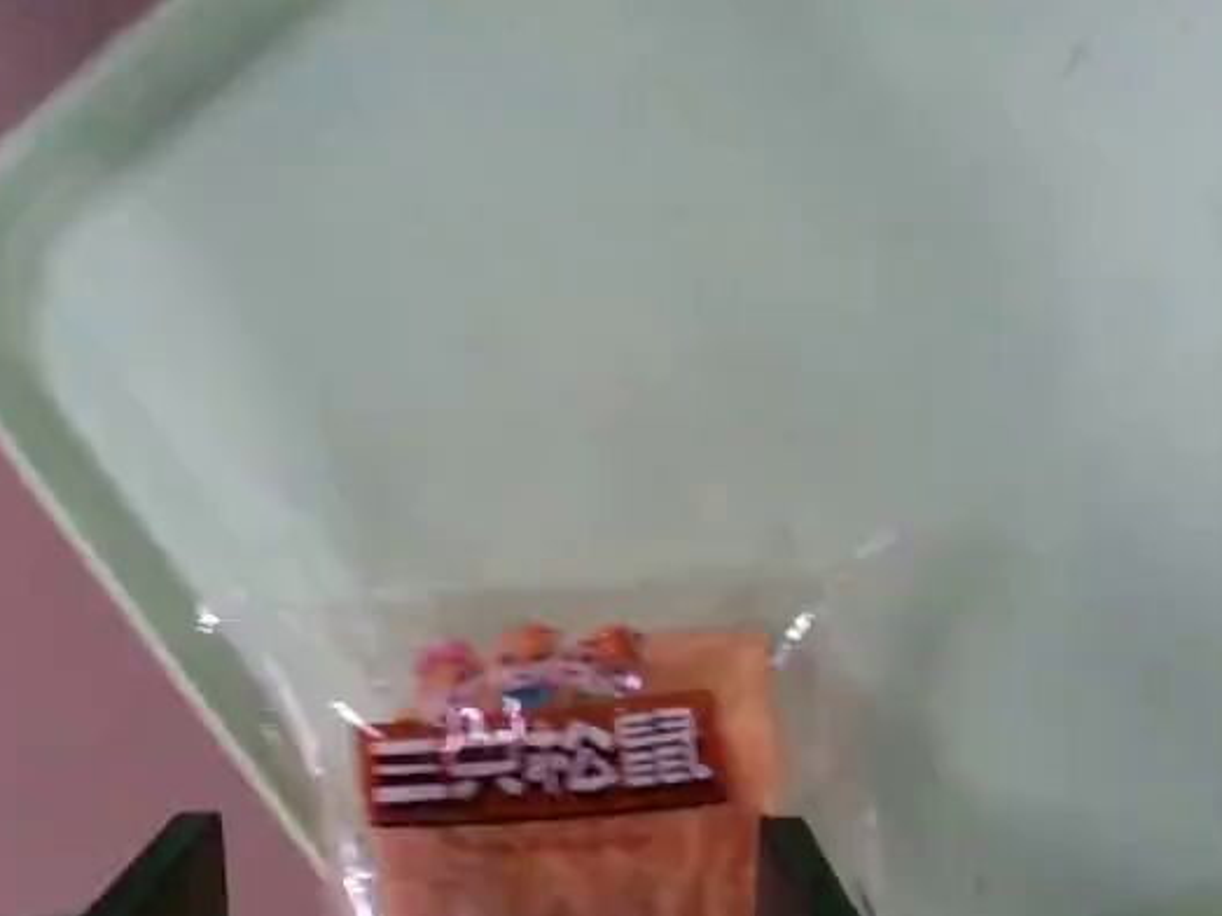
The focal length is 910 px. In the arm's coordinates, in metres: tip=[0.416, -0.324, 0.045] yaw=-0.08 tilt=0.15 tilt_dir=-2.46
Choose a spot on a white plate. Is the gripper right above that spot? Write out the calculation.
White plate: at (501, 274)
Spot straight below the gripper: (508, 790)
Gap right in the image ≈ -0.004 m
Gap up in the image ≈ 0.093 m
Image right, in the arm's axes = (cos(yaw), sin(yaw)) = (cos(-0.08), sin(-0.08)) = (0.997, -0.080)
Image up, in the arm's axes = (-sin(yaw), cos(yaw)) = (0.080, 0.997)
Move = gap right · image right + gap up · image up = -0.004 · (0.997, -0.080) + 0.093 · (0.080, 0.997) = (0.003, 0.093) m
New position = tip + move = (0.416, -0.324) + (0.003, 0.093) = (0.419, -0.231) m
Length of the move = √(0.003² + 0.093²) = 0.093 m
Lined up (within 0.02 m)? 0.093 ≥ 0.02, so no
